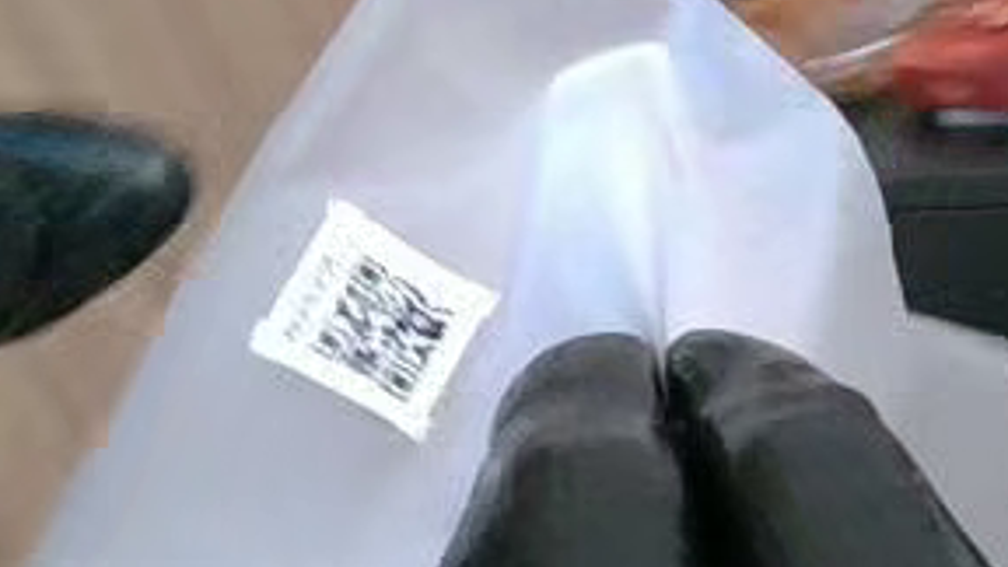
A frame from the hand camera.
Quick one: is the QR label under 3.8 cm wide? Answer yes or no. yes
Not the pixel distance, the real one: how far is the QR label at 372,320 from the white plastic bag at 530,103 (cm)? 2
